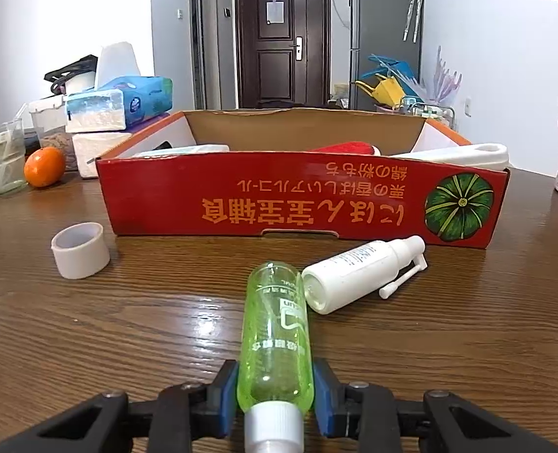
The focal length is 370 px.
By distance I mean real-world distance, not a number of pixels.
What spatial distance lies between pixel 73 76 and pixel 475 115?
1.64 m

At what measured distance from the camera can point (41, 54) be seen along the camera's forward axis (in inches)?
96.16

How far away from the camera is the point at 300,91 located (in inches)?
177.11

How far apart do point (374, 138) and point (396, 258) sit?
0.28 m

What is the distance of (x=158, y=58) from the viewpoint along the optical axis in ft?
8.33

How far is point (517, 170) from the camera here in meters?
0.52

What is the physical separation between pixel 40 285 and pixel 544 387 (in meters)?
0.34

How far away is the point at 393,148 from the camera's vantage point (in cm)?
46.5

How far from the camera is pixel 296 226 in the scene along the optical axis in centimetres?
28.1

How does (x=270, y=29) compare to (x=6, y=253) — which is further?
(x=270, y=29)

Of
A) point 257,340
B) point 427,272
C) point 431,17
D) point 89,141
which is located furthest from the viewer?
point 431,17

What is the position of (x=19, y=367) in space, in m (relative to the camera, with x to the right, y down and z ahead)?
(-0.152, 0.075, 0.161)

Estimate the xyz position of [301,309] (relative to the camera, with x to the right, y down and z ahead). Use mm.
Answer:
(10, 35, 152)

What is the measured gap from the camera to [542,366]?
0.16 meters

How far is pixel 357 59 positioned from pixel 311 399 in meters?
3.02

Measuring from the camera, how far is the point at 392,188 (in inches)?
10.16

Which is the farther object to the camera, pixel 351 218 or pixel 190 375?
pixel 351 218

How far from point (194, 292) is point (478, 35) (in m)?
1.84

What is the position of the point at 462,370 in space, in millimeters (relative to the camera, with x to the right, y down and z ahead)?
(97, 71, 162)

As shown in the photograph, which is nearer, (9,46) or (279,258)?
(279,258)

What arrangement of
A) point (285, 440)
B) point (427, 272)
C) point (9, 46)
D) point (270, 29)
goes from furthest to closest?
1. point (270, 29)
2. point (9, 46)
3. point (427, 272)
4. point (285, 440)

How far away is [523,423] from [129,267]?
0.886 feet

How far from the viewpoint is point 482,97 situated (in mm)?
1415
